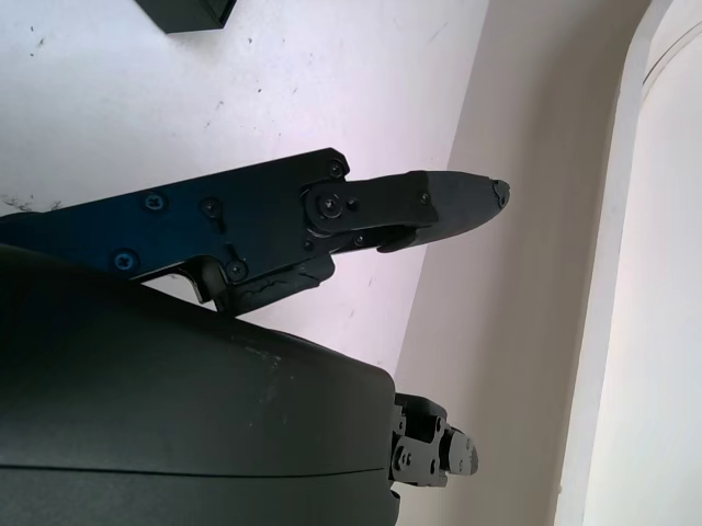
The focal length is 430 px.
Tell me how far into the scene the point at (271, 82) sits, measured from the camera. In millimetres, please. The depth of the point at (271, 82) is 302 millimetres.
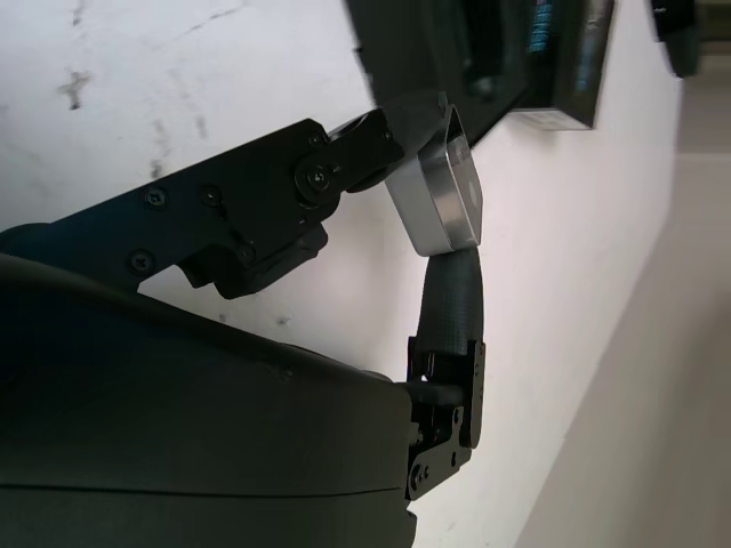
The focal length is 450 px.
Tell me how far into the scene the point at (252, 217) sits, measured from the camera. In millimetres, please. The depth of the point at (252, 217) is 83 millimetres.
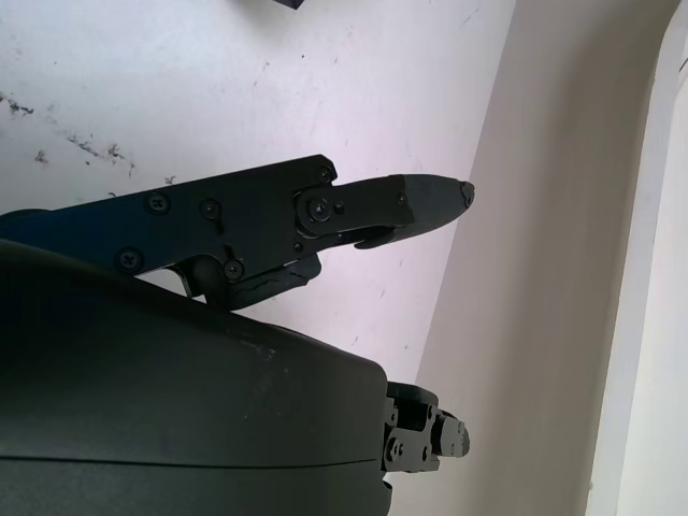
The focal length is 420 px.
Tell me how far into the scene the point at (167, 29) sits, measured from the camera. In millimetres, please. The depth of the point at (167, 29) is 201 millimetres.
